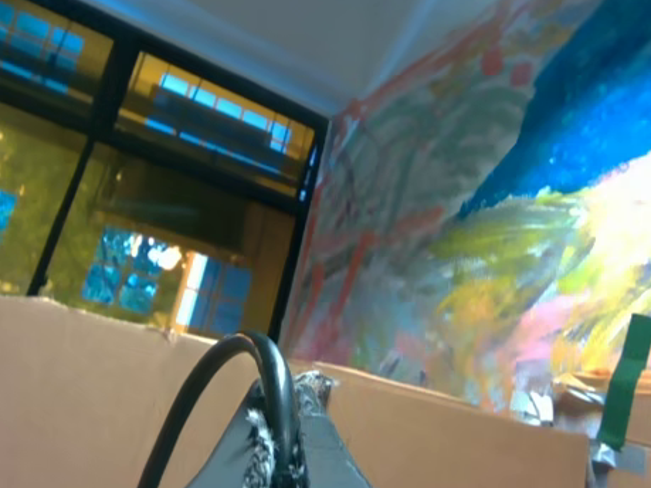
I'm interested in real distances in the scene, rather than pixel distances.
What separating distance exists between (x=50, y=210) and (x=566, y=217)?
201.7 cm

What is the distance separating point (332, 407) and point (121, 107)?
203.9 cm

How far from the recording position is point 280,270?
97.57 inches

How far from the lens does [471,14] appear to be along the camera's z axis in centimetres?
180.0

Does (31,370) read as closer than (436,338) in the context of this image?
Yes

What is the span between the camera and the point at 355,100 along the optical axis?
7.989 ft

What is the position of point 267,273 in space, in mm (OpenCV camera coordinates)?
(-314, 155, 2446)

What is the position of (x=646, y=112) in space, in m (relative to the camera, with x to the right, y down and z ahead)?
(0.732, -0.301, 1.103)

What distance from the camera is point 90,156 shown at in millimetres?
2106

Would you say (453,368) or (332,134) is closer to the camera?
(453,368)

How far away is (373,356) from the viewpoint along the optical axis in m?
1.649

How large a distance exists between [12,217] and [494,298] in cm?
195.4

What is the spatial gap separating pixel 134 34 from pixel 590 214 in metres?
2.198

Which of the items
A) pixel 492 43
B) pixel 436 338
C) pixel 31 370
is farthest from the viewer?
pixel 492 43

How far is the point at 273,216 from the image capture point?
8.214 feet

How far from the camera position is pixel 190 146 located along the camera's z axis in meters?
2.338

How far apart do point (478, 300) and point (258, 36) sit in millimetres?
1598

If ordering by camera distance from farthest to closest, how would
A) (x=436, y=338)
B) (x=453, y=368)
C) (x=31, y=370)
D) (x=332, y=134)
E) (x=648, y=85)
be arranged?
(x=332, y=134)
(x=436, y=338)
(x=453, y=368)
(x=648, y=85)
(x=31, y=370)

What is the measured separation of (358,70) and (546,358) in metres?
1.626

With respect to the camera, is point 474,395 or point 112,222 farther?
point 112,222

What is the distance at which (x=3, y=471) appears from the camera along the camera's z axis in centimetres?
48.2

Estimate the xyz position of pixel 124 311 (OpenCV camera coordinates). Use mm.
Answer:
(-950, 317, 2103)

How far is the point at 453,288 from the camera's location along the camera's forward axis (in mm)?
1438
